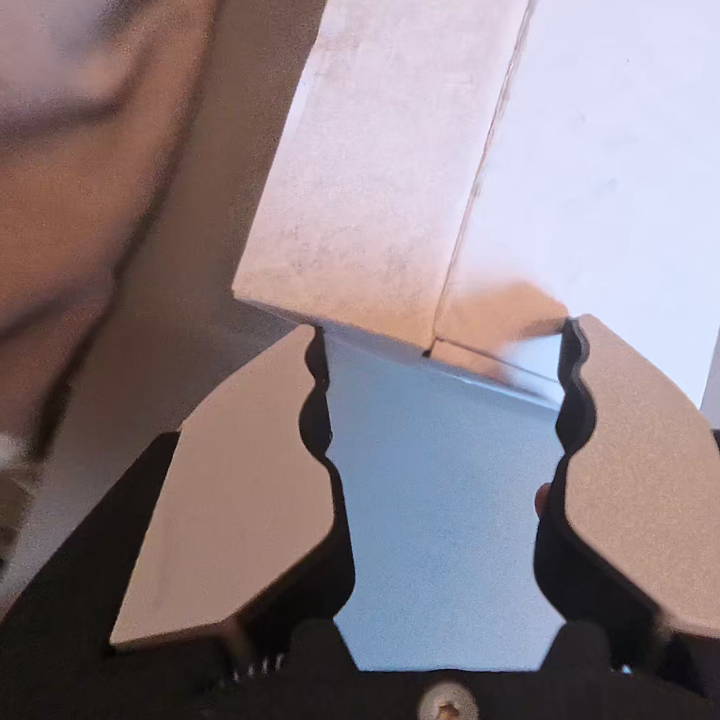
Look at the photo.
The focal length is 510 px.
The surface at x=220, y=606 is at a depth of 6.7cm.
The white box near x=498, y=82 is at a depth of 12.8cm.
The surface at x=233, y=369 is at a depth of 24.0cm.
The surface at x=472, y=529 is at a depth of 20.4cm.
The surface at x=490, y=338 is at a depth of 12.9cm.
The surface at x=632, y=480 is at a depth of 7.4cm.
